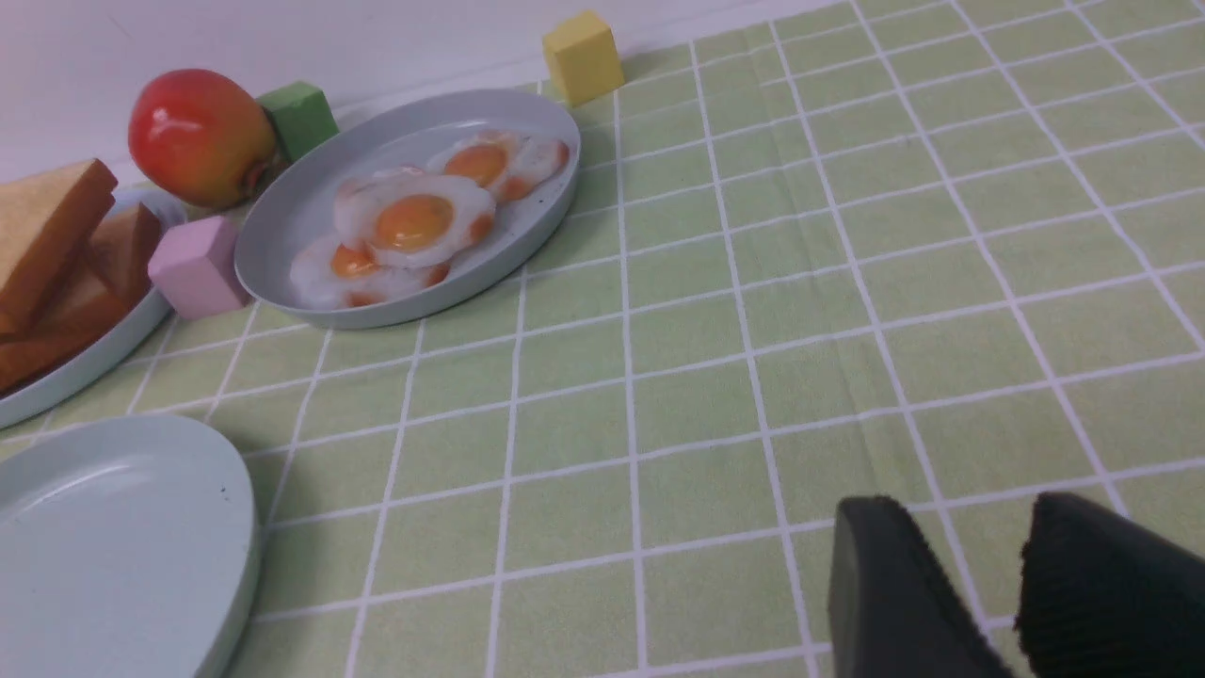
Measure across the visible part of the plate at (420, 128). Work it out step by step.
True size ≈ 18.4 cm
Opposite edges: (247, 289), (579, 134)
Size in pixels = sqrt((579 - 247)^2 + (289 - 134)^2) = 366 px
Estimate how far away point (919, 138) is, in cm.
39.6
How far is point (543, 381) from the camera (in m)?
0.35
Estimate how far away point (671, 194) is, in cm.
41.6
